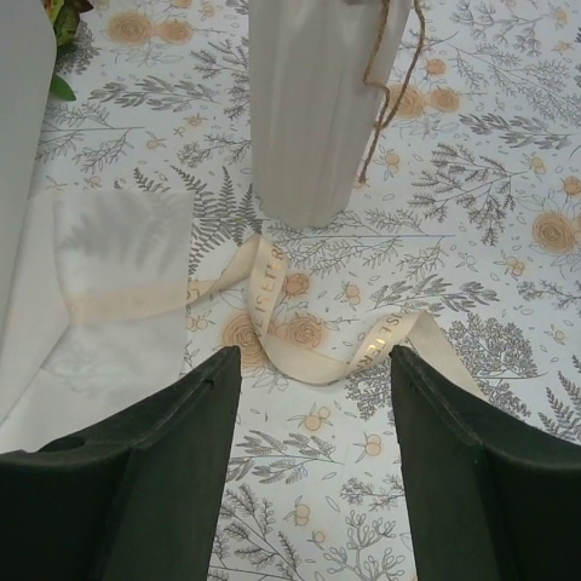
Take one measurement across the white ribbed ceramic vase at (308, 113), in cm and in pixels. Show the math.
Real span ≈ 7.7 cm
Endpoints: (251, 113), (375, 113)
Span in the image = 375 - 251 = 124 px
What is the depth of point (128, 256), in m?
0.369
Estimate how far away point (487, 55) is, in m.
0.472
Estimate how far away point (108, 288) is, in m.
0.359
